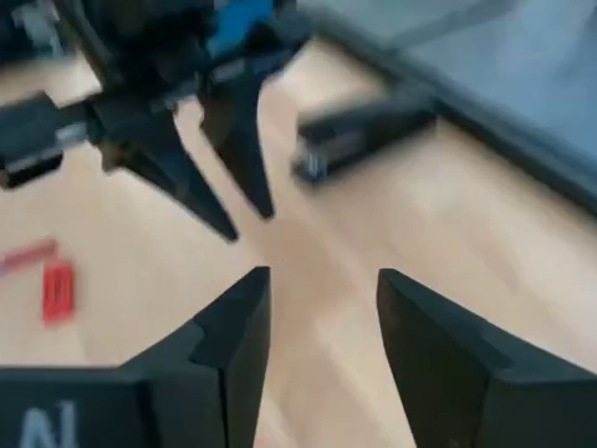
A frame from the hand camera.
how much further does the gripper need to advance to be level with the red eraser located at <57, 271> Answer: 18.2 centimeters
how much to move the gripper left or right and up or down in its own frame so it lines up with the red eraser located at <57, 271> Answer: Left 18.6 centimeters, down 9.0 centimeters
